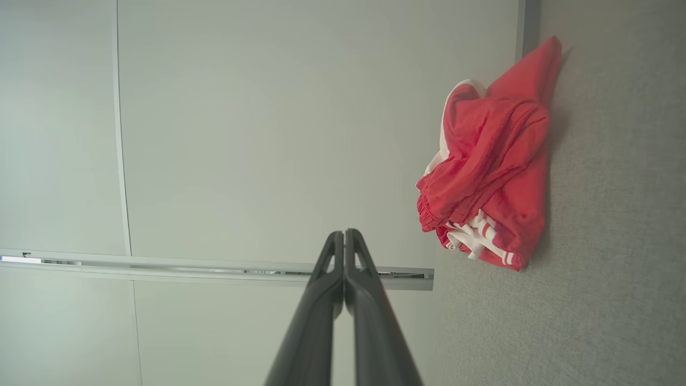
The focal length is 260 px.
Q: Has the spot at pixel x=589, y=75 got more than 0.42 meters of space between it and the camera?
A. No B. Yes
A: A
Q: The spot at pixel x=150, y=283 closer than the spot at pixel x=541, y=227?
A. No B. Yes
A: A
Q: Can you tell how far the spot at pixel x=57, y=134 is from the camera?
A. 1.443 meters B. 0.690 meters
A: B
Q: If you measured from the camera, would the spot at pixel x=300, y=178 or the spot at pixel x=639, y=222 be closer?
A. the spot at pixel x=300, y=178 B. the spot at pixel x=639, y=222
A: B
Q: Need depth of the spot at pixel x=145, y=232 from the camera.
A. 0.431 meters B. 0.723 meters
A: B
